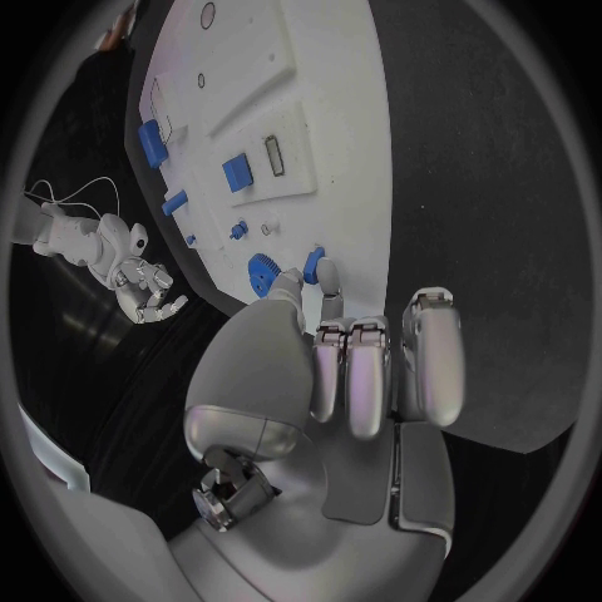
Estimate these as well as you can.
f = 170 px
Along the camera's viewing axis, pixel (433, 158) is 6 centimetres out.
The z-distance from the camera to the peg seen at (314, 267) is 13 centimetres.
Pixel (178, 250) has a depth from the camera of 44 centimetres.
